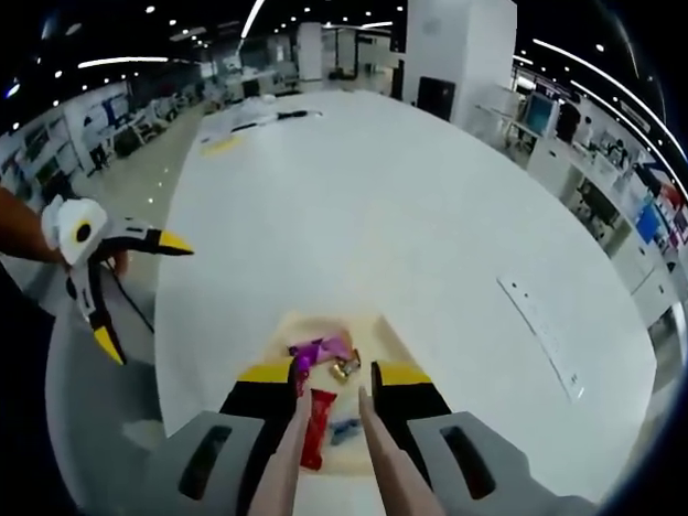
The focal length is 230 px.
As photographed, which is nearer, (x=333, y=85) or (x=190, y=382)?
(x=190, y=382)

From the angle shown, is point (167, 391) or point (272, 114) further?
point (272, 114)

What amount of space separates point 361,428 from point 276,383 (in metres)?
0.18

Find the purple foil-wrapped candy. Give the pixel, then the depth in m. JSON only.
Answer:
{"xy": [318, 350], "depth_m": 0.258}

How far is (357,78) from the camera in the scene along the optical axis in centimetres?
497.8

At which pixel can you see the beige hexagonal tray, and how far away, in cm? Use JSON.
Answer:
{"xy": [379, 324], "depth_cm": 28.1}

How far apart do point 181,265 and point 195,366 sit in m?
0.20

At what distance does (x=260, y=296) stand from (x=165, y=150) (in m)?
4.77

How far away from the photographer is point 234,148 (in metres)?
0.70

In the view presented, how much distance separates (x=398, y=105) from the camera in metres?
1.12

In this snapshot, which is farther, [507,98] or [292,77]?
[292,77]

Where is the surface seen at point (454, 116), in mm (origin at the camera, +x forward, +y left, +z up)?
(2092, -1273, 1613)

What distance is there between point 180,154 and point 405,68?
3.67 m

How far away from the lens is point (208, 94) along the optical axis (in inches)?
159.61

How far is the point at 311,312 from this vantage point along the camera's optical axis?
0.32m

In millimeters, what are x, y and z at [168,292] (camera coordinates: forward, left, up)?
(325, 310, -61)

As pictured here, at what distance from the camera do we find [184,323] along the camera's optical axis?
293 mm

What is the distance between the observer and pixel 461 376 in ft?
0.83

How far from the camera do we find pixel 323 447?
193 mm
